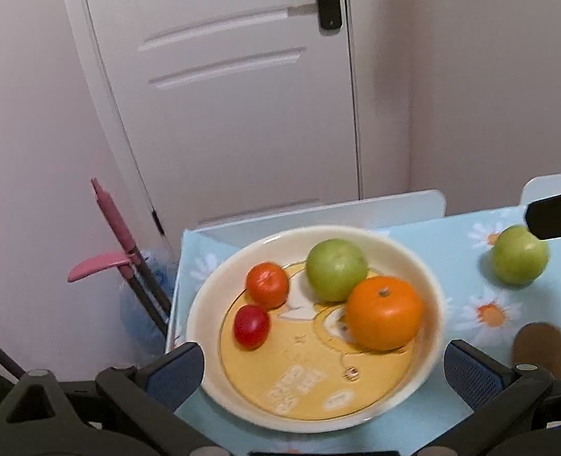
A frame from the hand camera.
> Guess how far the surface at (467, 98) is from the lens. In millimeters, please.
798
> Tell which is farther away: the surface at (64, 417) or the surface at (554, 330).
surface at (554, 330)
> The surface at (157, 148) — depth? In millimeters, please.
1235
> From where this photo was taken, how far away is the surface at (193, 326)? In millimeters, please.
293
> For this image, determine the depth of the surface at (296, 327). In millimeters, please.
310
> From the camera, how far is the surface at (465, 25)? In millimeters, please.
708
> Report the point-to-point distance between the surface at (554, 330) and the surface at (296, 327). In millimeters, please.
208
